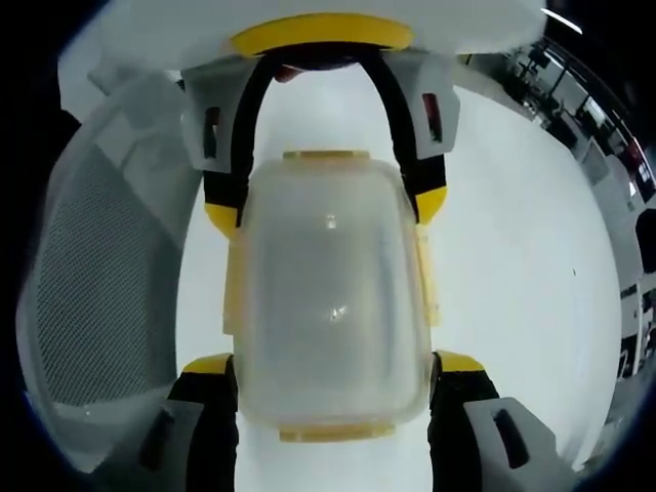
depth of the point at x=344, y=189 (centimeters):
17
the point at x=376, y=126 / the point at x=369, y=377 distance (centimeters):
30
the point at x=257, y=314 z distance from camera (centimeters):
14
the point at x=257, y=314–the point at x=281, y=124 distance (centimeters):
25
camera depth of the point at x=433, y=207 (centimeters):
11
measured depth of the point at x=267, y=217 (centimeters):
16
